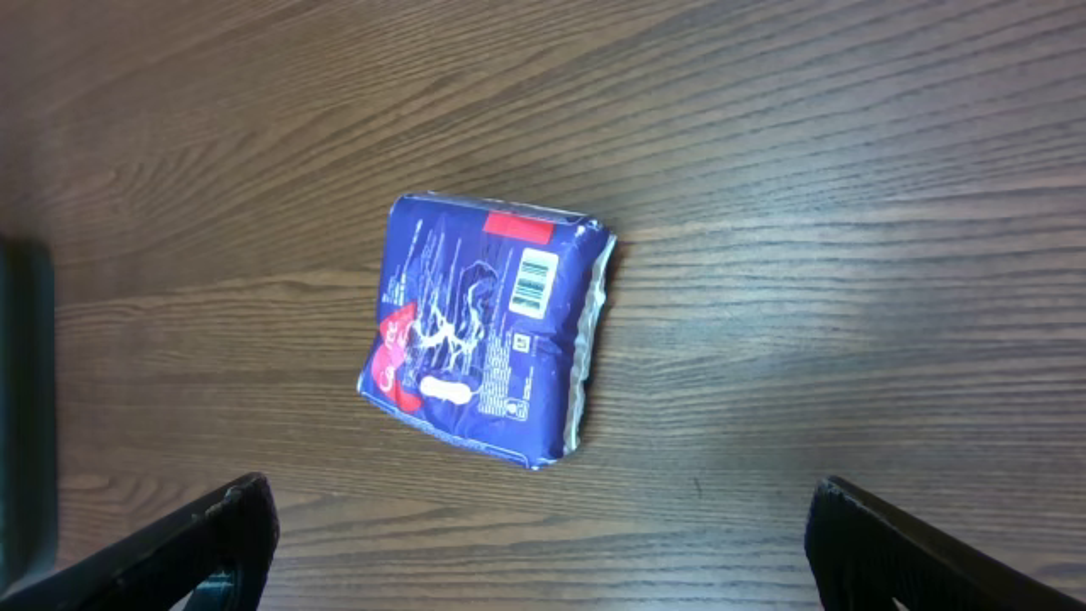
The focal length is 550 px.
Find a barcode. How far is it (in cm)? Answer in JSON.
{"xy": [537, 269], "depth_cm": 27.6}
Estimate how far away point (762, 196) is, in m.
0.288
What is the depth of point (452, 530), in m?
0.355
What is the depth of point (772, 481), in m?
0.281
